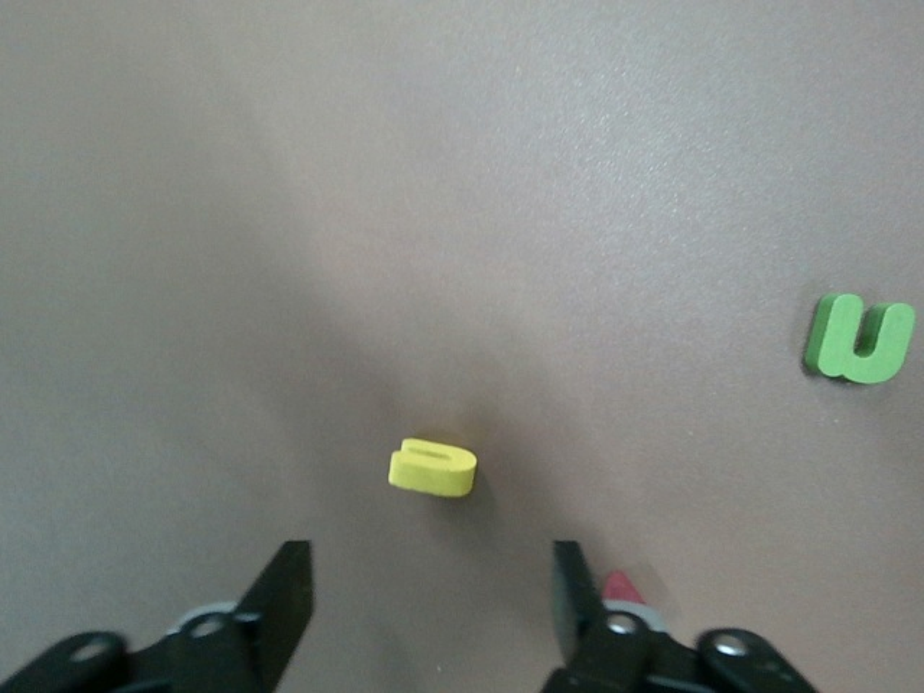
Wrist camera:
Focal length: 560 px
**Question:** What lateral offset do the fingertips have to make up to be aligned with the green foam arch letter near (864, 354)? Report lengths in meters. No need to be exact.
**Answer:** The side-to-side move that centers the gripper on the green foam arch letter near (864, 354) is 0.12 m right.

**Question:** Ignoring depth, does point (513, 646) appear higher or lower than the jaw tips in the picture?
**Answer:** In the picture, point (513, 646) appears lower than the jaw tips.

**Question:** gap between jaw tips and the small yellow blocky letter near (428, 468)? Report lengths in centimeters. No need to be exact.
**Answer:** Measured from the fingertips, the small yellow blocky letter near (428, 468) is 3 cm away.

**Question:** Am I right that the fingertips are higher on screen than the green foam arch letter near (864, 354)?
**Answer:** No.

